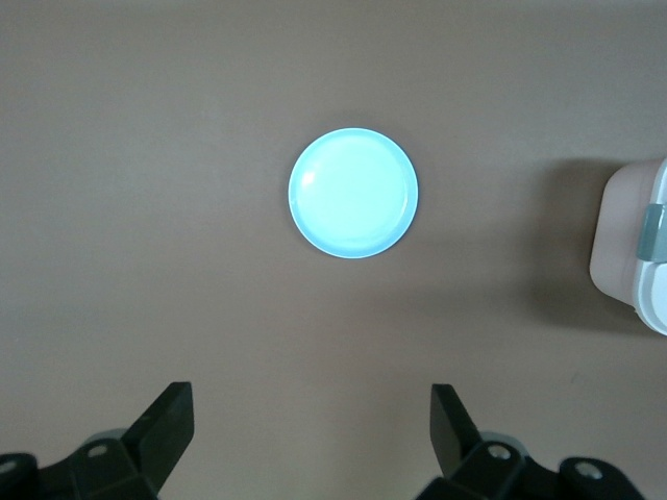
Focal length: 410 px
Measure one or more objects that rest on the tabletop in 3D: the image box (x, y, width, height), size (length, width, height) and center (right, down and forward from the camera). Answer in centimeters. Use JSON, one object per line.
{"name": "light blue round lid", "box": [289, 128, 129, 130], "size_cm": [18.1, 18.0, 1.6], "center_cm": [2.8, -8.1, 59.2]}

